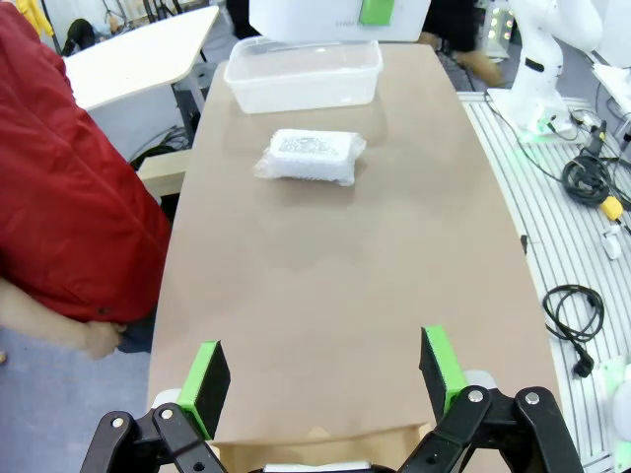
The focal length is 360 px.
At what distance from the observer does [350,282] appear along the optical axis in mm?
526

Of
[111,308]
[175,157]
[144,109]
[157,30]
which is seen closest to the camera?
[111,308]

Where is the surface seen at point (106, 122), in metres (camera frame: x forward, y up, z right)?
(2.375, 0.943, -1.666)

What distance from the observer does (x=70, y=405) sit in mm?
1304

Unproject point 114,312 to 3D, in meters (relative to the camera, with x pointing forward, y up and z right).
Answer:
(0.622, -0.140, -0.403)

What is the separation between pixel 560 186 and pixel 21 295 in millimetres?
1164

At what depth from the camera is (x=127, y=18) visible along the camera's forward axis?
3165 millimetres

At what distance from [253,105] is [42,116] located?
0.432 m

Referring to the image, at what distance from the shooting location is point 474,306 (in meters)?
0.487

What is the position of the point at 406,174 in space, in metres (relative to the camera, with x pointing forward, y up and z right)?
(0.625, 0.121, 0.159)

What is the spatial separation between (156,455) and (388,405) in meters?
0.396

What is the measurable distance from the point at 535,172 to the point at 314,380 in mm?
730

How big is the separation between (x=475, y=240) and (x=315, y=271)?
0.262 meters

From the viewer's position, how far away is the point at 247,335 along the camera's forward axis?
1.627ft

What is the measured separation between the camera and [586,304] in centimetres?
58.8

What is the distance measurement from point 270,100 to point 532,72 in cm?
64.8

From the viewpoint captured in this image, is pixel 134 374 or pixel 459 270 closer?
pixel 459 270

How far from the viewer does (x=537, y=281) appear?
63.0cm

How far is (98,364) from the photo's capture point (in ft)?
4.666

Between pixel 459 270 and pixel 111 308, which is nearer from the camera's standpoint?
pixel 459 270

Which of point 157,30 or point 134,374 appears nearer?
point 157,30

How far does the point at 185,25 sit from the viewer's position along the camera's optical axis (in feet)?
3.666

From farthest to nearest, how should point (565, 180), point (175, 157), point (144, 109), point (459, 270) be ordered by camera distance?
point (144, 109)
point (175, 157)
point (565, 180)
point (459, 270)
